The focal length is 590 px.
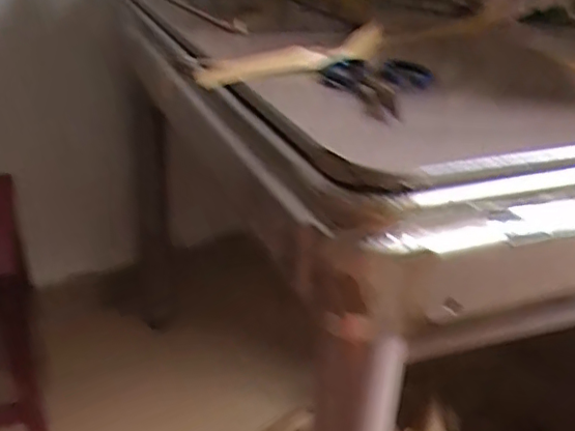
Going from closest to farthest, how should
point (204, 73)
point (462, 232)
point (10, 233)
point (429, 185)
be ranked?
point (429, 185)
point (462, 232)
point (204, 73)
point (10, 233)

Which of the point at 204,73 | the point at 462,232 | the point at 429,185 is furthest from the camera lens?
the point at 204,73

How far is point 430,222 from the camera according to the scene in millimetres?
404

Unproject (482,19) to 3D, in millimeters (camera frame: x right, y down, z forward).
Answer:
(300, -303, 913)

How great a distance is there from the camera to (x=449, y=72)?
3.160ft

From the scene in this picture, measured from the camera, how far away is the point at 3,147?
45.36 inches

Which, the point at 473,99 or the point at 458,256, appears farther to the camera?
the point at 473,99

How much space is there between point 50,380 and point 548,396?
3.733 feet

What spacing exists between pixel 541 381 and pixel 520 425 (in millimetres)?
106

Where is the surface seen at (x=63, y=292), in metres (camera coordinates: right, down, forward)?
(-0.547, 0.189, 1.449)

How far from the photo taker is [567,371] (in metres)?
1.186

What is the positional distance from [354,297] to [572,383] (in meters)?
0.981

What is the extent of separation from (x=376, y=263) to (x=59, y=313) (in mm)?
1235

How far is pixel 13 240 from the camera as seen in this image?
1.205 metres

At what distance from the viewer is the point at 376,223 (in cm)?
38.8

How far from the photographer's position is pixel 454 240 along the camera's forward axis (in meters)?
0.435

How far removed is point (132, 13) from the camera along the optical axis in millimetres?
888

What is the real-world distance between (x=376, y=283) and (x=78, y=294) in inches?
48.09

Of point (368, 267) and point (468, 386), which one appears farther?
point (468, 386)

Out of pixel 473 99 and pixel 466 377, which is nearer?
pixel 473 99

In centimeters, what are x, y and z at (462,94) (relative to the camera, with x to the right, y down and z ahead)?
(29.0, -20.0, 98.0)

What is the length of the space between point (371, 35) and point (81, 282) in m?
1.074

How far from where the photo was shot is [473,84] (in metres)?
0.973
